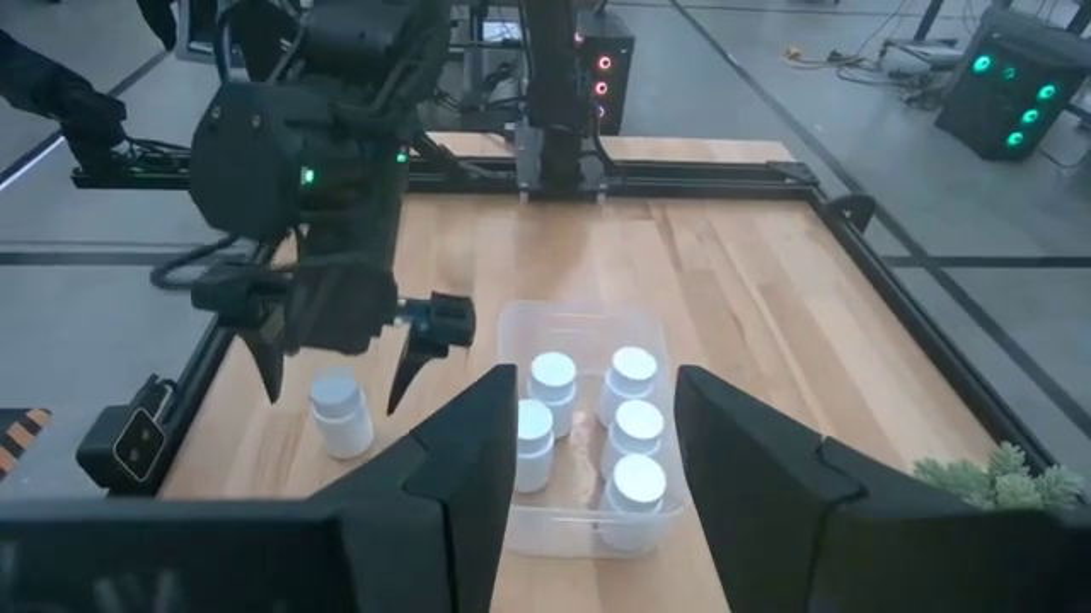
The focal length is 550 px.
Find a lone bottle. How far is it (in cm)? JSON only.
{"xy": [338, 414], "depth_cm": 41.6}
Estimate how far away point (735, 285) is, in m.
0.65
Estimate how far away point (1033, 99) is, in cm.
287.4
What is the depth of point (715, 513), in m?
0.08
